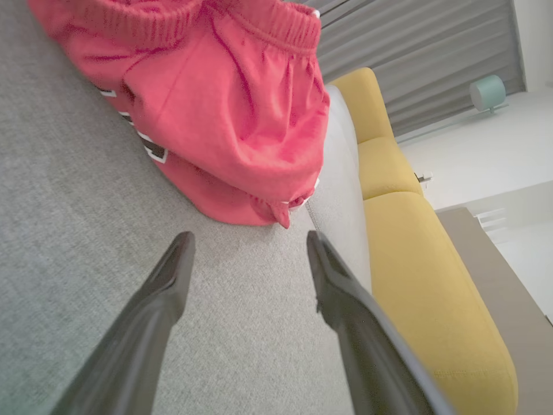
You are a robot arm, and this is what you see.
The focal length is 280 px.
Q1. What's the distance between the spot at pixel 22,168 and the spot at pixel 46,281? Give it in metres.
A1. Around 0.052 m, point to point.

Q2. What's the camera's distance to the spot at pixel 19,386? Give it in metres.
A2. Approximately 0.092 m.

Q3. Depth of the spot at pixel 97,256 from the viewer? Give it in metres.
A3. That's 0.131 m.

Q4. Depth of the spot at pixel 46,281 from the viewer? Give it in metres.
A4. Looks like 0.111 m.

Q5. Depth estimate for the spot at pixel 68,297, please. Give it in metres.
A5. Estimated at 0.116 m.

